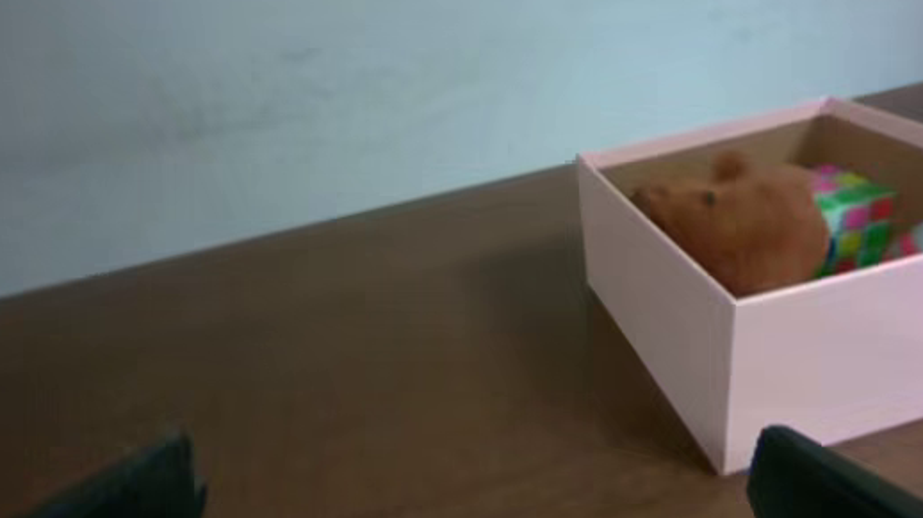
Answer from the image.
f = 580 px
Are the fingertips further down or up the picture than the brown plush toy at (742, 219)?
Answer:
down
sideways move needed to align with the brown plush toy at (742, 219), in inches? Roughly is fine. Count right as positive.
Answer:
6
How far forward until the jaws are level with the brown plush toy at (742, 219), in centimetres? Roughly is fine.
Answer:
24
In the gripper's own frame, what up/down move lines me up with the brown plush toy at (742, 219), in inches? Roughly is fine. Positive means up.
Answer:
-2
